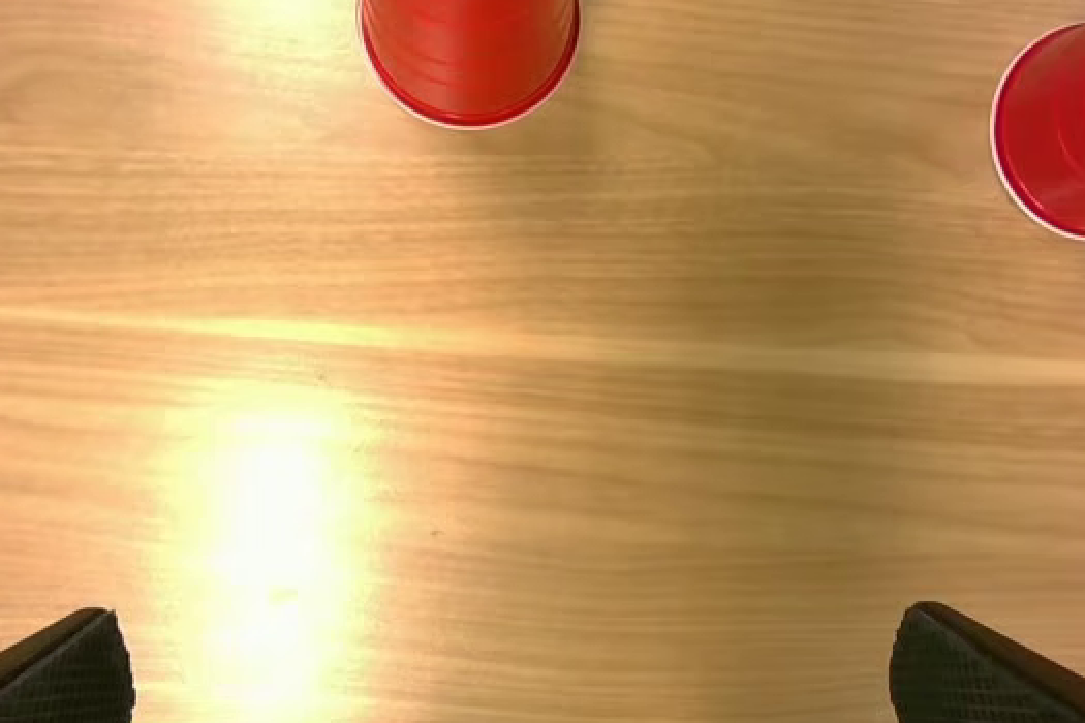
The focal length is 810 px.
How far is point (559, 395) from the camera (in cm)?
34.7
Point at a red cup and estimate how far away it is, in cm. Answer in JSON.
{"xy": [1077, 96], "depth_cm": 31.5}
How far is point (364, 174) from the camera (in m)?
0.344
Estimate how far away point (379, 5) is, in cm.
28.9
